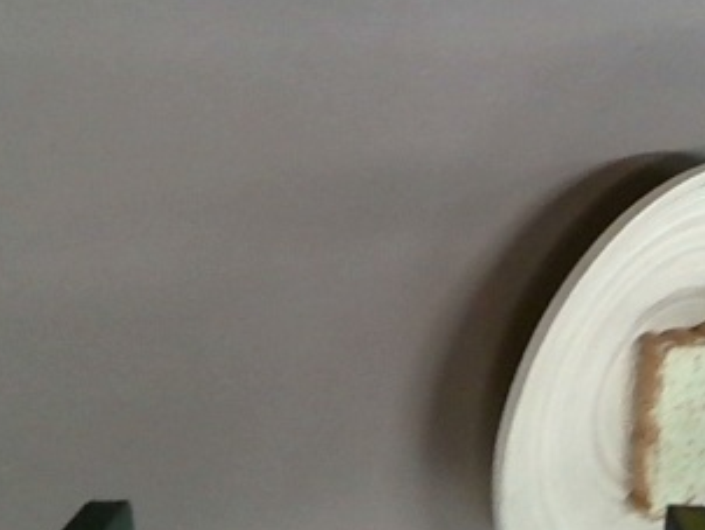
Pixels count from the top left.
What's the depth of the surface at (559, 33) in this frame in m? 0.433 m
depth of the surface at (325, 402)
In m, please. 0.436 m
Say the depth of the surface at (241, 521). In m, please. 0.435 m
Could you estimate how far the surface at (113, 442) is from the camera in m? 0.393 m
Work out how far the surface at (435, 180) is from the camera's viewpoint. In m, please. 0.426 m
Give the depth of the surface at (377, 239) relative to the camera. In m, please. 0.421 m
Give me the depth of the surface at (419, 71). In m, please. 0.403 m
